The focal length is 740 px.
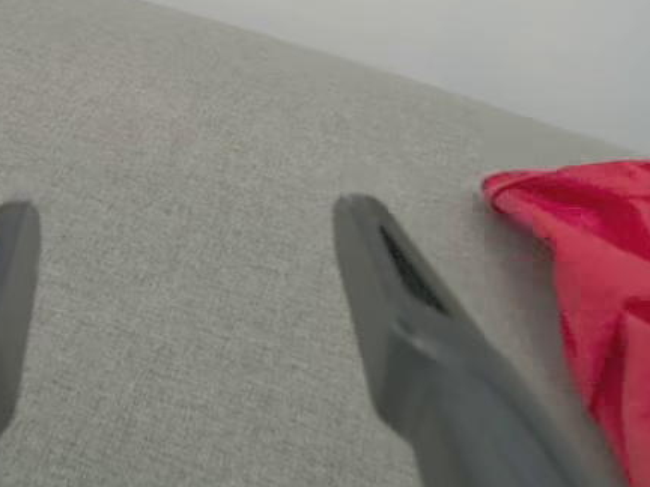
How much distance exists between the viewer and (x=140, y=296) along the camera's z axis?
273 mm

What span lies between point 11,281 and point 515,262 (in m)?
0.291

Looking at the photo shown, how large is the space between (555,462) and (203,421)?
189 millimetres

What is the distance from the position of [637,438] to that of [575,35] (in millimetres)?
462

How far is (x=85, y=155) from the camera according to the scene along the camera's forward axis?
0.324 metres

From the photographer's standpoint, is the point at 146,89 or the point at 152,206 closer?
the point at 152,206

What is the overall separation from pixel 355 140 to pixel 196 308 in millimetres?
159

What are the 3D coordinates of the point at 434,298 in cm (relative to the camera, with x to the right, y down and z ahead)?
(1.2, 0.6, 8.8)

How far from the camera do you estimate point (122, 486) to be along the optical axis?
0.743 feet

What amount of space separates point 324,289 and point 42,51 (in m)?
0.220

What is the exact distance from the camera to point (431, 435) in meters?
0.080

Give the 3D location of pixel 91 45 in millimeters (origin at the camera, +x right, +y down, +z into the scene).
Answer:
(-136, -114, 412)

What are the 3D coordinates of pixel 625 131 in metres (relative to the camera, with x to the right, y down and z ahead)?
(0.258, -0.100, 0.689)

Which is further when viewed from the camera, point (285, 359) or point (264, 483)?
point (285, 359)

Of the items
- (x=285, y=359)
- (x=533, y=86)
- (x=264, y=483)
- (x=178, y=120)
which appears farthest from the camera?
(x=533, y=86)

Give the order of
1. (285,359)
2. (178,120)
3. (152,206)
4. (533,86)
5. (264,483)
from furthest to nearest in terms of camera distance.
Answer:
(533,86), (178,120), (152,206), (285,359), (264,483)

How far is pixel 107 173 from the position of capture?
0.318 m

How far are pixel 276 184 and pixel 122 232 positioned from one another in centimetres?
8.1

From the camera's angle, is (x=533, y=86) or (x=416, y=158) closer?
(x=416, y=158)

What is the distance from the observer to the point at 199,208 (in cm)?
31.7

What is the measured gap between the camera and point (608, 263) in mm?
295

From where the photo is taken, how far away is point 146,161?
0.332 m

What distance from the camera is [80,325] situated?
257mm
